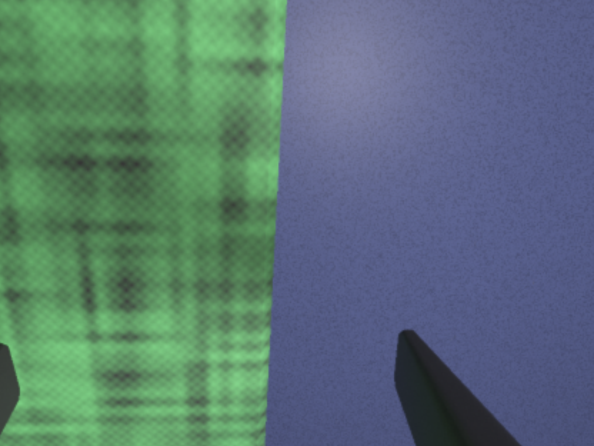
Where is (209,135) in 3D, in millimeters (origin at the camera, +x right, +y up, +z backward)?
(-16, 15, -96)

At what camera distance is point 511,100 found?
0.972m

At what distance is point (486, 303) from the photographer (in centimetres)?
113.5

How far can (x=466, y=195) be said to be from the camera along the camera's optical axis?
3.391 ft

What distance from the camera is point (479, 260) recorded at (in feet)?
3.585

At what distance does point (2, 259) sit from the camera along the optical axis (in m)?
0.101

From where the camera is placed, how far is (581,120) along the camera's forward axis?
1000 mm

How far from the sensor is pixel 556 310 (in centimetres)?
116.0

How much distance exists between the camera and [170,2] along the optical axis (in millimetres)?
87

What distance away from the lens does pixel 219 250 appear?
0.346ft

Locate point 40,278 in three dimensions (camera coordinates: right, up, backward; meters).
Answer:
(-0.050, -0.011, -0.104)
